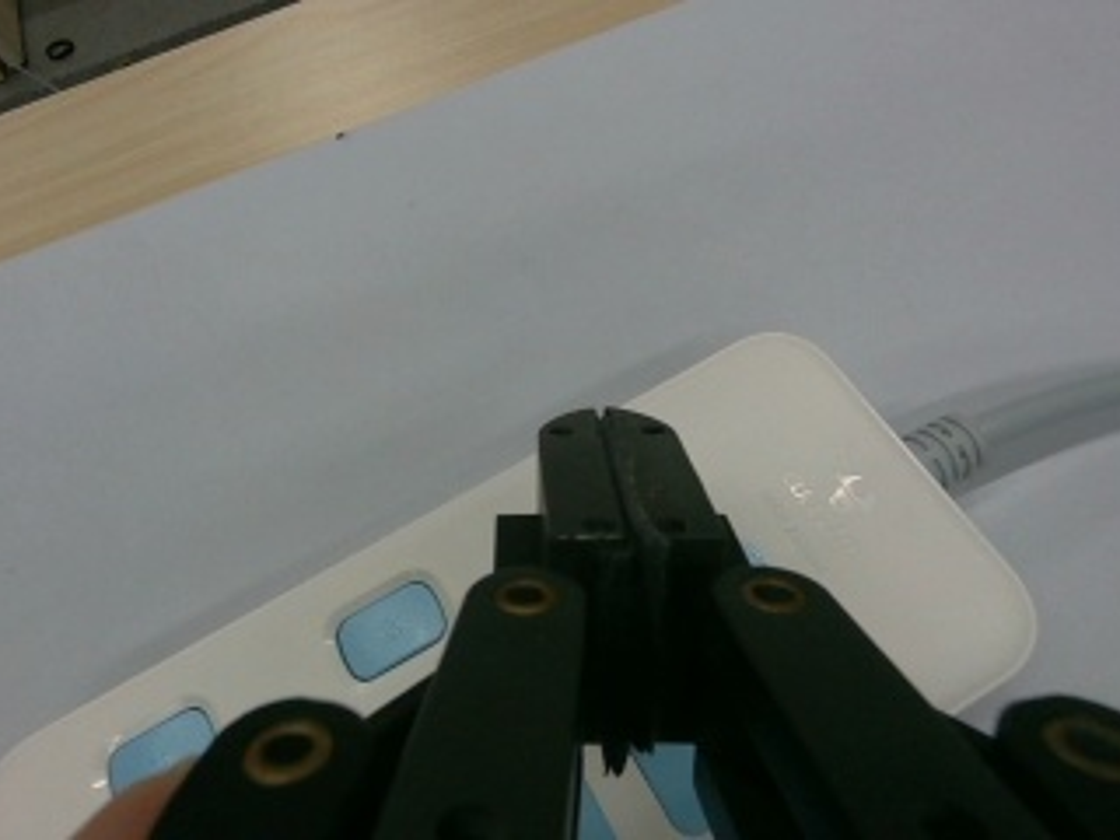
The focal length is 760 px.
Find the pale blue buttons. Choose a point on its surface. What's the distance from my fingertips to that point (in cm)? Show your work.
Where the fingertips would meet: pixel (603, 471), depth ≈ 11.4 cm
Pale blue buttons: pixel (393, 628), depth ≈ 12.7 cm
Forward = object depth - fingertip depth = 12.7 - 11.4 = 1.3 cm
Right of the fingertips ≈ -3.4 cm
Down from the fingertips ≈ 2.7 cm
Total distance = sqrt(forward^2 + right^2 + down^2) = sqrt(1.3^2 + (-3.4)^2 + 2.7^2) = 4.5 cm
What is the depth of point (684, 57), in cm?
22.0
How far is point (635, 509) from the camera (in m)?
0.083
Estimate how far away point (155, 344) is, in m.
0.196
